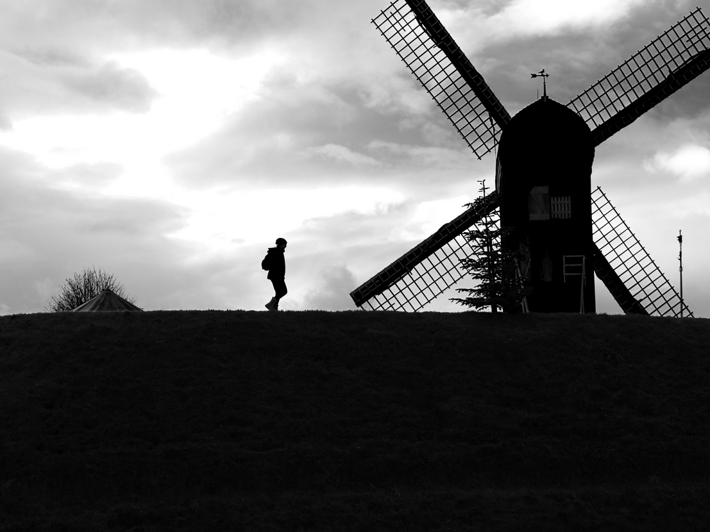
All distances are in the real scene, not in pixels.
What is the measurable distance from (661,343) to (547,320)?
13.8 feet

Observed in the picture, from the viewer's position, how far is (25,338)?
36.2m

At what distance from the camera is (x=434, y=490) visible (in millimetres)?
29613

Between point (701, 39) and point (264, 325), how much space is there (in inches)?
1006

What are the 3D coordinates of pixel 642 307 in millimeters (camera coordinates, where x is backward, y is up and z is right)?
(-47145, -1859, 12639)

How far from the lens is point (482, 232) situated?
40.7 meters

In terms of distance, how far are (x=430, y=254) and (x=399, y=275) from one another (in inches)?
65.9

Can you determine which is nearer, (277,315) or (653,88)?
(277,315)

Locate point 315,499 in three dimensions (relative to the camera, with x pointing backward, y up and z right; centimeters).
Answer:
(-2856, -634, -108)

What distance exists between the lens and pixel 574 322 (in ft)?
132

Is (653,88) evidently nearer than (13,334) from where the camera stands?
No

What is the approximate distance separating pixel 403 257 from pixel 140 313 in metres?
13.7

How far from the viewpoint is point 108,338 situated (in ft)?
118

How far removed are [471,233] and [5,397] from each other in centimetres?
1826

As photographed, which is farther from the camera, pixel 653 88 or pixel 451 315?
pixel 653 88

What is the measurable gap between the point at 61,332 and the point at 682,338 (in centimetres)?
2273

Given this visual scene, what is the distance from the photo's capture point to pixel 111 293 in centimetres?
4431

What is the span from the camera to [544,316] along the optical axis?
4093 centimetres

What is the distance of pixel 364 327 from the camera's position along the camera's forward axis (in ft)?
126

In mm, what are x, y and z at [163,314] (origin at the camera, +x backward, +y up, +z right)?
(-38228, -1758, -6963)

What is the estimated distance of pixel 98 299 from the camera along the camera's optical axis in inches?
1712
